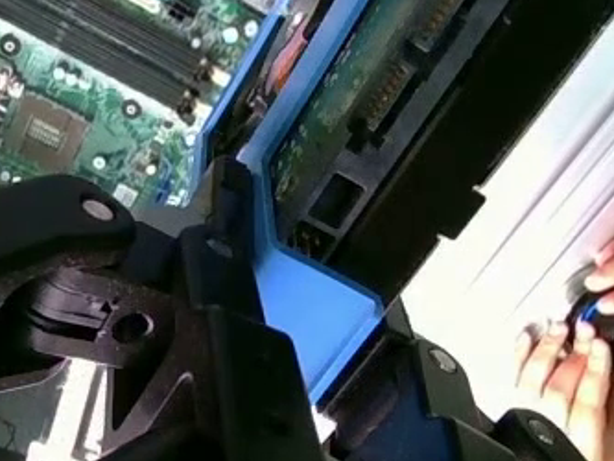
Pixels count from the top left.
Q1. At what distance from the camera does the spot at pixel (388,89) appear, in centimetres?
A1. ~13.0 centimetres

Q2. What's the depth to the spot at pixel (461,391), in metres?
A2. ~0.124 metres

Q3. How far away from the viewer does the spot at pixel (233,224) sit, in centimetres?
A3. ~13.7 centimetres

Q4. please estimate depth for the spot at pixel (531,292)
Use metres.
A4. ~0.527 metres

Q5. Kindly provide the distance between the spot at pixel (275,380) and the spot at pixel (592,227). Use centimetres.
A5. ~46.3 centimetres

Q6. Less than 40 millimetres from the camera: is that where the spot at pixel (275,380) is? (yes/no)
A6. no

